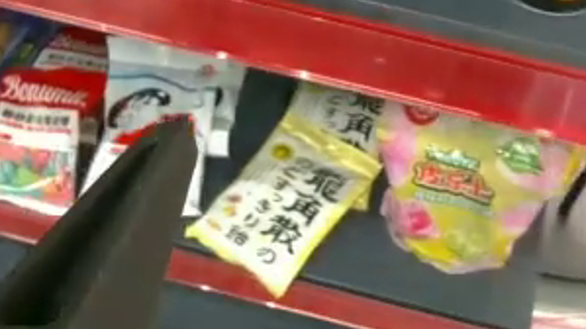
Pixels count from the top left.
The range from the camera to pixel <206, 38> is 346 millimetres.
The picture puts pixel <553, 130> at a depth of 318 millimetres.
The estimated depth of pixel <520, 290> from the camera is 659 millimetres.
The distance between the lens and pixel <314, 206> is 700 millimetres.
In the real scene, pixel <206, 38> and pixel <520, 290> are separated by 468 millimetres, point to point.
